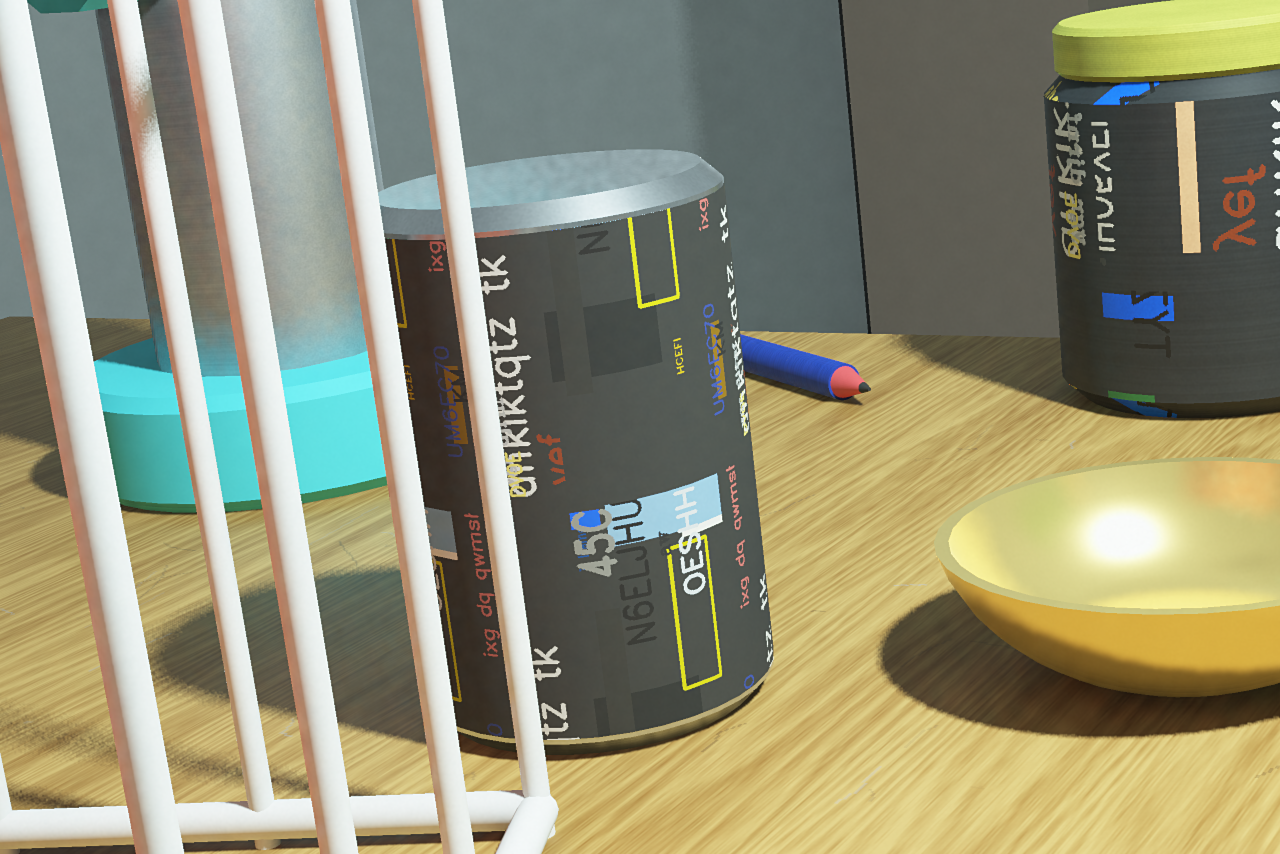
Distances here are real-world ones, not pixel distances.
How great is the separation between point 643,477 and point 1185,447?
0.224 m

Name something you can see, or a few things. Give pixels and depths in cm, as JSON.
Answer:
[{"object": "can", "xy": [591, 444], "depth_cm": 40.3}]

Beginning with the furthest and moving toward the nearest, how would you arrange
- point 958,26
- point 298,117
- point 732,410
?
point 958,26 → point 298,117 → point 732,410

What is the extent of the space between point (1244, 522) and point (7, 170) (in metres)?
0.326

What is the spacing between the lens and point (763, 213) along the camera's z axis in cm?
388.5

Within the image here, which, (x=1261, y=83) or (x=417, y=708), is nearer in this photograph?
(x=417, y=708)

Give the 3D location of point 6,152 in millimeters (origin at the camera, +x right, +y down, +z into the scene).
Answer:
(-60, -26, 204)

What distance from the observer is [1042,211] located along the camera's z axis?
2023 mm

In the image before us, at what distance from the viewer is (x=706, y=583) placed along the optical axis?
1.375 feet

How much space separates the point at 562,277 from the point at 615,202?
0.057 feet

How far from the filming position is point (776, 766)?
1.334ft

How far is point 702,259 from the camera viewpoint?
1.346 feet

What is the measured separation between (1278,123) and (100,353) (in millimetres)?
502

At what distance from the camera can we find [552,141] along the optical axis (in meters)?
3.732

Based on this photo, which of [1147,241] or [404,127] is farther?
[404,127]

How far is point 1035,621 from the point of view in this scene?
1.313 ft

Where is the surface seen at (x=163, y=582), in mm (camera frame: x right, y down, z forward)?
(-126, 41, 565)

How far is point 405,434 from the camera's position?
1.037 ft
